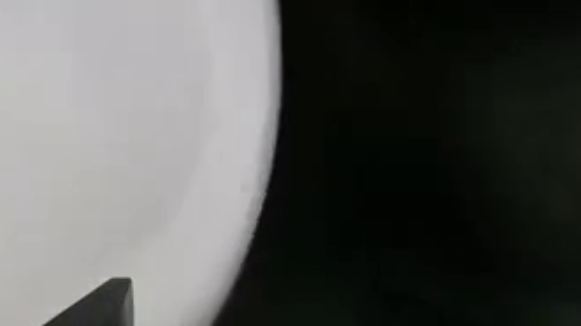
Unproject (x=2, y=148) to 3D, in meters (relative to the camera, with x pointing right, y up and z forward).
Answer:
(-0.072, 0.004, 0.133)

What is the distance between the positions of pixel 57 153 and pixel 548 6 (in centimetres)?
11.5

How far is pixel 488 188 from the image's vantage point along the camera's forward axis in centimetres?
14.0

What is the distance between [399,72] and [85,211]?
0.08 metres

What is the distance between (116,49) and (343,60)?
5.3 cm

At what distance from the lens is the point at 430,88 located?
140mm

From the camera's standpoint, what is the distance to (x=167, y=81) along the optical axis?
0.12 meters

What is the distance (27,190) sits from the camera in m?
0.13

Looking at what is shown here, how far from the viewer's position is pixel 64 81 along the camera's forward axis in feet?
0.43

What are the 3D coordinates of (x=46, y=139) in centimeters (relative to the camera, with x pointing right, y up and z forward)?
(-5.9, 0.6, 13.1)

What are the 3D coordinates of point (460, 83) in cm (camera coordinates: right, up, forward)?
(3.7, 1.8, 13.9)

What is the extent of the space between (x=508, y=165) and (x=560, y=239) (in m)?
0.02

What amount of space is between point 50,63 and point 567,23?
0.379 feet

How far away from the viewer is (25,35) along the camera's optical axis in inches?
5.14

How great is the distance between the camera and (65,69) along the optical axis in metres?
0.13

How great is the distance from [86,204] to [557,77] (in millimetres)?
109

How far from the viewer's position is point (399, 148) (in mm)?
141

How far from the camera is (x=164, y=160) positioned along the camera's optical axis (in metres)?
0.12
